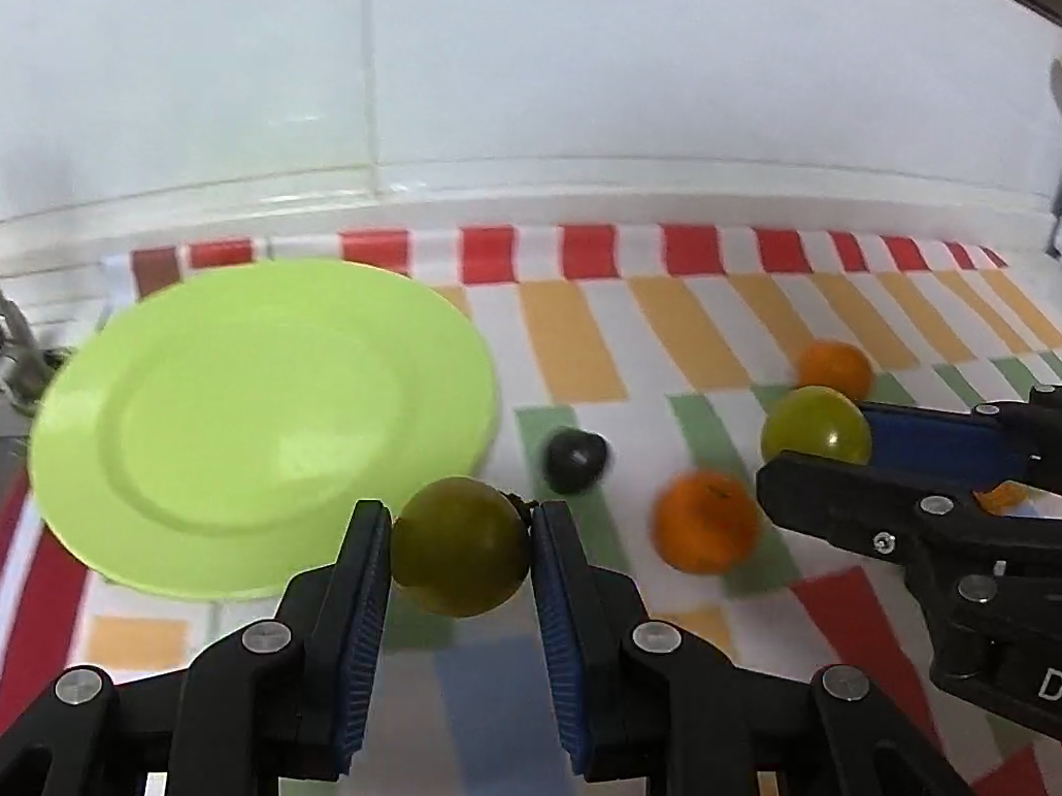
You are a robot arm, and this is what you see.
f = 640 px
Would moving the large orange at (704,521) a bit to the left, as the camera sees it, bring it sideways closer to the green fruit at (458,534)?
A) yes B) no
A) yes
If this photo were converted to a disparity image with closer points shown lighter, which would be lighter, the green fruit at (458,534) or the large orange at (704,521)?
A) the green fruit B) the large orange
A) the green fruit
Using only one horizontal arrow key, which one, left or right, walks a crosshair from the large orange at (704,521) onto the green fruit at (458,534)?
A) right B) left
B) left
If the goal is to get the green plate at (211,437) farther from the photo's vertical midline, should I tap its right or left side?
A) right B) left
A) right
